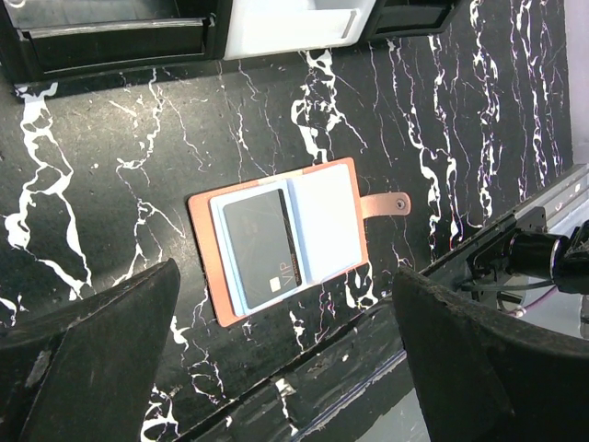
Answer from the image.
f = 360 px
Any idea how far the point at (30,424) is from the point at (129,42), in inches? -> About 7.4 in
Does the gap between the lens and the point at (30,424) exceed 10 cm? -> No
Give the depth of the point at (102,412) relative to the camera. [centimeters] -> About 9.0 cm
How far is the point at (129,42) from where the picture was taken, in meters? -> About 0.193 m
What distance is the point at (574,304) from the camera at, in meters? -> About 0.665 m
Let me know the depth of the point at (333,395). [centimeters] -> About 35.9 cm
